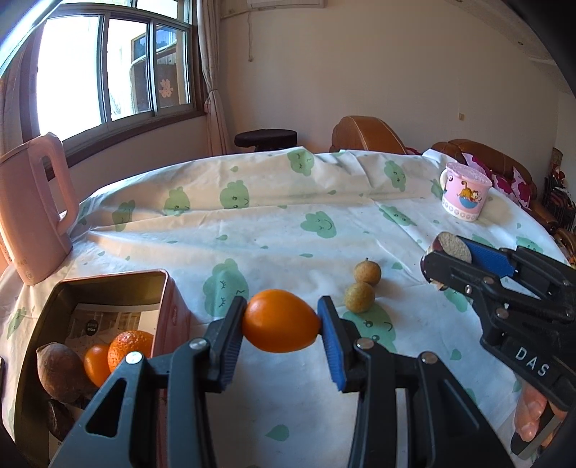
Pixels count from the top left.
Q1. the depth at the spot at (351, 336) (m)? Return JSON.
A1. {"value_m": 0.083}

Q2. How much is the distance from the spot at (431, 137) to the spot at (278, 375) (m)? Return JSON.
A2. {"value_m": 2.814}

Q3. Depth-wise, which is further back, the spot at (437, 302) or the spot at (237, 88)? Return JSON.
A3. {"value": "spot at (237, 88)"}

